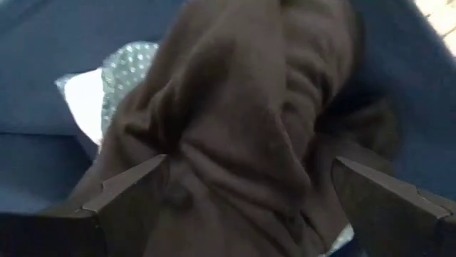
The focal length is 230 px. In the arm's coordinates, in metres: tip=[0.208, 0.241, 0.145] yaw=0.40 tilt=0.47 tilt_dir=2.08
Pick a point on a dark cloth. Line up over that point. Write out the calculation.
Dark cloth: at (249, 122)
Going straight down, the gripper lands at: (251, 170)
Error right in the picture ≈ -0.001 m
Error up in the picture ≈ 0.020 m
Picture right, in the arm's axes = (cos(yaw), sin(yaw)) = (cos(0.40), sin(0.40)) = (0.921, 0.389)
Picture up, in the arm's axes = (-sin(yaw), cos(yaw)) = (-0.389, 0.921)
Move = error right · picture right + error up · picture up = -0.001 · (0.921, 0.389) + 0.020 · (-0.389, 0.921) = (-0.009, 0.018) m
Goal = tip + move = (0.208, 0.241) + (-0.009, 0.018) = (0.199, 0.259) m
Distance to move = √((-0.009)² + 0.018²) = 0.02012 m
Lined up already (within 0.02 m)? 0.02012 ≥ 0.02, so no
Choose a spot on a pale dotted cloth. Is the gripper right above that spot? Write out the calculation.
Pale dotted cloth: at (125, 61)
Going straight down, the gripper lands at: (251, 170)
Error right in the picture ≈ -0.087 m
Error up in the picture ≈ 0.075 m
Picture right, in the arm's axes = (cos(yaw), sin(yaw)) = (cos(0.40), sin(0.40)) = (0.921, 0.389)
Picture up, in the arm's axes = (-sin(yaw), cos(yaw)) = (-0.389, 0.921)
Move = error right · picture right + error up · picture up = -0.087 · (0.921, 0.389) + 0.075 · (-0.389, 0.921) = (-0.109, 0.035) m
Goal = tip + move = (0.208, 0.241) + (-0.109, 0.035) = (0.099, 0.276) m
Distance to move = √((-0.109)² + 0.035²) = 0.114 m
Lined up (within 0.02 m)? 0.114 ≥ 0.02, so no
